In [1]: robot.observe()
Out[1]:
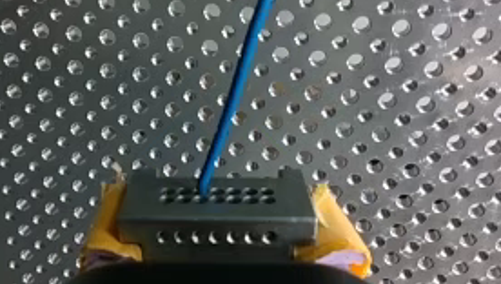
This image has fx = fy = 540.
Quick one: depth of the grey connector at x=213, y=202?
~12.6 cm
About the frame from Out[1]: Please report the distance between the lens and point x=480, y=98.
~30.2 cm
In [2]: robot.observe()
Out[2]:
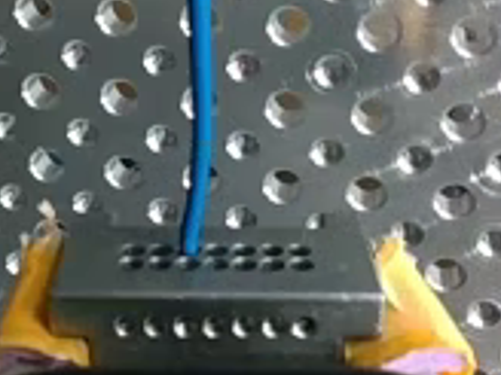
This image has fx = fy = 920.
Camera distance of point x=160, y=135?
~22.4 cm
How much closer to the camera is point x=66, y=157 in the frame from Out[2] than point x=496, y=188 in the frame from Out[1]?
9.3 cm
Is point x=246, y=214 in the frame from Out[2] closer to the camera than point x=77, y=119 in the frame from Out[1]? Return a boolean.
true
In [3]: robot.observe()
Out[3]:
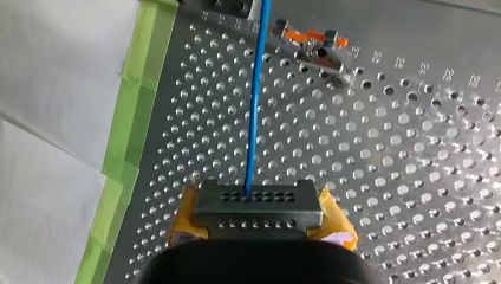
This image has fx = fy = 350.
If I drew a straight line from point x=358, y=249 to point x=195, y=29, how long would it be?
~27.6 cm
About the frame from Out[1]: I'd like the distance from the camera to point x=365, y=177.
~32.6 cm
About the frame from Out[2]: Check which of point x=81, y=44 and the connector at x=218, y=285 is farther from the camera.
point x=81, y=44
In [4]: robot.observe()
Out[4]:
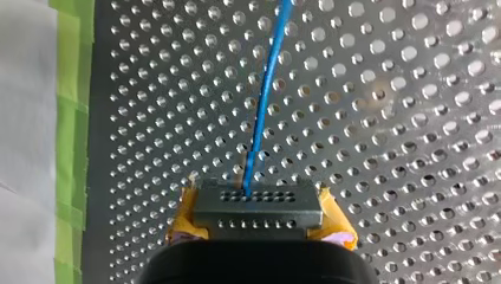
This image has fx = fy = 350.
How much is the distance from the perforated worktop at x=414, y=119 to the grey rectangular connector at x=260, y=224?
~16.7 cm
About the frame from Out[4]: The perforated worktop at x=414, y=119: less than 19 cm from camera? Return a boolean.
false
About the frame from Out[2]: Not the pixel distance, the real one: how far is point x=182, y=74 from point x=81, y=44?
~2.5 cm
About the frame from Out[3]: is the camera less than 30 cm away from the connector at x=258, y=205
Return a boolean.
true
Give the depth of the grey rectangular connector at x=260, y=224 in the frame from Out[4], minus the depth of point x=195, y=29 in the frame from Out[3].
-25.6 cm
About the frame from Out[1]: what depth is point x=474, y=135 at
~31.0 cm
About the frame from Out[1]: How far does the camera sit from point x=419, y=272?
~34.8 cm
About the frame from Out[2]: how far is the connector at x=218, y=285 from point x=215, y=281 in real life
~0.1 cm
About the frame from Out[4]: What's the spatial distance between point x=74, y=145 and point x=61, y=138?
~1.7 cm
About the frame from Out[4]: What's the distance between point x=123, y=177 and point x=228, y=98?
~14.5 cm
